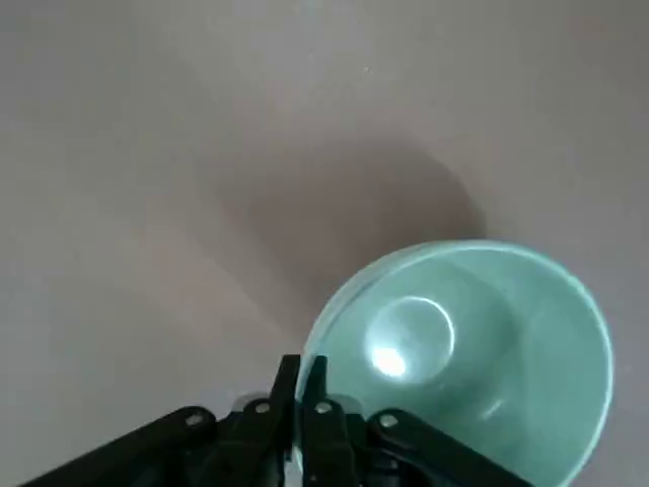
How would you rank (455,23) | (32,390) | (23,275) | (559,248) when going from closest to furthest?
(455,23) → (559,248) → (23,275) → (32,390)

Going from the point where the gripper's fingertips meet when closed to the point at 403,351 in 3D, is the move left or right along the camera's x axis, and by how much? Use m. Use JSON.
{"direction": "right", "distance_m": 0.044}

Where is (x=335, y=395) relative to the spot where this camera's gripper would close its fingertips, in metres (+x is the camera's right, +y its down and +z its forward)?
(0.012, 0.014, 0.017)

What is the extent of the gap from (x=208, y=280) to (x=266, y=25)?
0.416 feet

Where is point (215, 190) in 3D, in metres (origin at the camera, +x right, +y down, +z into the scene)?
(-0.055, -0.029, 0.196)

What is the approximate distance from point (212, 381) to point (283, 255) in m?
0.09

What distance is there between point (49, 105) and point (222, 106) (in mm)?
87

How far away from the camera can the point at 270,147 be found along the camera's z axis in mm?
189

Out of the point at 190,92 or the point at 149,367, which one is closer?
the point at 190,92

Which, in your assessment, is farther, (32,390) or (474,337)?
(32,390)

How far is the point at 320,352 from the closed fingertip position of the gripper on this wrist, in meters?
0.01

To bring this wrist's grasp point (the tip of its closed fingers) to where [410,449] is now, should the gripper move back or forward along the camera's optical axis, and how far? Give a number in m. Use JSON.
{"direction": "back", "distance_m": 0.064}

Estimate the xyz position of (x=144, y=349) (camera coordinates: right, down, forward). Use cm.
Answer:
(-10.4, 5.8, 22.4)

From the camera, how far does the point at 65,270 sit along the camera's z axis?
21.4 centimetres

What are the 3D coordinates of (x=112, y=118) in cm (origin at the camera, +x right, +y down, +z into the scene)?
(-10.5, -6.4, 19.1)

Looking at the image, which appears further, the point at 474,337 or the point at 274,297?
the point at 274,297

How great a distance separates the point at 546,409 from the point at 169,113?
21.1 cm

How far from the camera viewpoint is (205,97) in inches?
7.28

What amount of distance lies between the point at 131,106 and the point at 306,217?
100mm

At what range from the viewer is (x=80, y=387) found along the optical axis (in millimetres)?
234

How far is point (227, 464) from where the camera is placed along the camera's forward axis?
0.08 m

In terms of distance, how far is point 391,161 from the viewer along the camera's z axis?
0.19m

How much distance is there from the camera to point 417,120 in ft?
0.59

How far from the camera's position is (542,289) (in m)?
0.15

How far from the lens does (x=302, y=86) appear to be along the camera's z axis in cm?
18.1

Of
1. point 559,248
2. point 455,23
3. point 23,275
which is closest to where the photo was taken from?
point 455,23

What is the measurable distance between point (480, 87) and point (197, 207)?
0.478 ft
